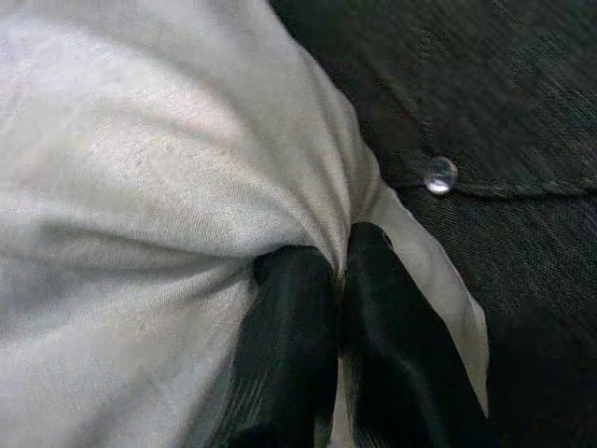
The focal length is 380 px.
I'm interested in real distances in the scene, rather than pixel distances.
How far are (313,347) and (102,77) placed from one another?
0.262ft

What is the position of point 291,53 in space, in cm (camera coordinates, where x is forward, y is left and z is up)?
(10.5, 0.2, 4.5)

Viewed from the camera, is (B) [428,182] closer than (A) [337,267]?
No

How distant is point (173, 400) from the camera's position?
8.2 centimetres

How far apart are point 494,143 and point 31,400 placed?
151 mm

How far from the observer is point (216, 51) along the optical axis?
0.095 meters

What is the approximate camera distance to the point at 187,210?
0.076 m

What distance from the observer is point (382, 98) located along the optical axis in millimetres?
171

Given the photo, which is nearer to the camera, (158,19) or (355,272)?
(355,272)

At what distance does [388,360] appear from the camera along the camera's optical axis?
5.9cm

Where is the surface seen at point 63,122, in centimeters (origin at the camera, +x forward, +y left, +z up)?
(8.9, 5.5, 2.2)

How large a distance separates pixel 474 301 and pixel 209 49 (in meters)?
0.129

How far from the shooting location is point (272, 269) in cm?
7.4

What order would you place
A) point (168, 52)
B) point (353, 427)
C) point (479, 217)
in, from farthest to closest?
point (479, 217) → point (168, 52) → point (353, 427)

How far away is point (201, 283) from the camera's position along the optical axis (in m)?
0.083

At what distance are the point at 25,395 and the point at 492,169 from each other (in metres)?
0.149

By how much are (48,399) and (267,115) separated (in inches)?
3.11

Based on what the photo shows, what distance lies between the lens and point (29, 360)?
0.086 meters

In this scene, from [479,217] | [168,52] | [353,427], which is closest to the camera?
[353,427]

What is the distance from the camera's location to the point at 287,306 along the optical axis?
2.60 inches

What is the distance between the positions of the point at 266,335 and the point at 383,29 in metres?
0.149

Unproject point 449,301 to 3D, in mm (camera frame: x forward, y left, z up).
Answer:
(127, -51, -27)

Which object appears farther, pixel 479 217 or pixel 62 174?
pixel 479 217
